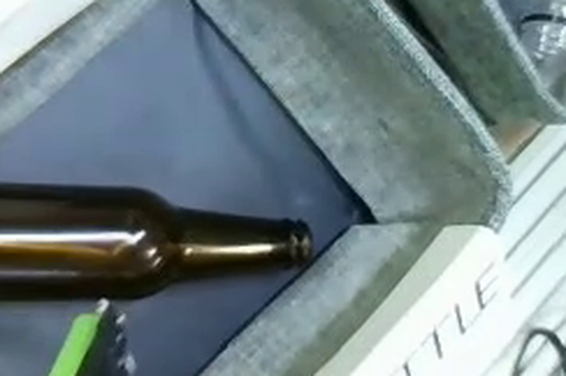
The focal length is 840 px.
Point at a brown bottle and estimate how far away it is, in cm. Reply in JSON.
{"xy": [12, 242], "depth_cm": 36.0}
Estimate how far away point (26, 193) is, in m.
0.374
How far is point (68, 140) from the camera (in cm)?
41.3
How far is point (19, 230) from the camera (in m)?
0.362
